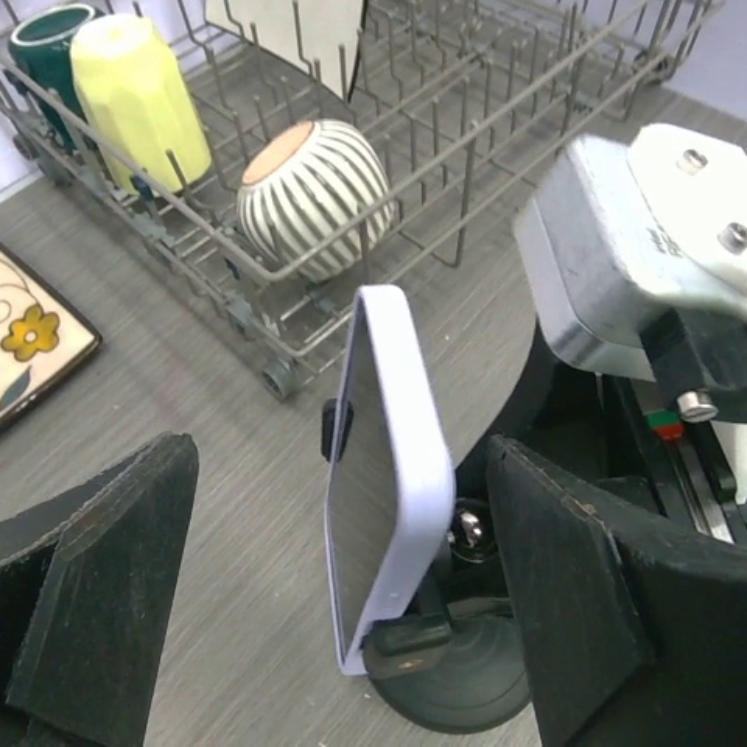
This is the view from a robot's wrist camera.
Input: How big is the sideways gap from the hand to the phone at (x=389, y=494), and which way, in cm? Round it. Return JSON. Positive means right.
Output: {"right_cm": 1}
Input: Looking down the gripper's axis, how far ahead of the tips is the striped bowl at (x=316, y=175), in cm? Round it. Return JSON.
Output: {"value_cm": 24}
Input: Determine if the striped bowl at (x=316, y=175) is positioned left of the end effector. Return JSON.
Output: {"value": true}
